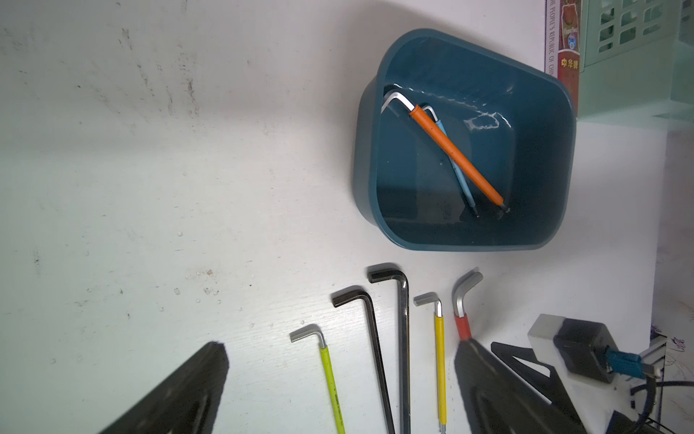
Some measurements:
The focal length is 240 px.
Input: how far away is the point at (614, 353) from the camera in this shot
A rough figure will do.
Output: Roughly 7in
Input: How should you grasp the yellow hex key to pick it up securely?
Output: Across its long straight shaft
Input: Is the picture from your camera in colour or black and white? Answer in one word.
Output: Colour
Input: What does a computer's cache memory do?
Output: Stores frequently used data for quick access
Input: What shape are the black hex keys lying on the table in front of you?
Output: L-shaped, with a short bent end
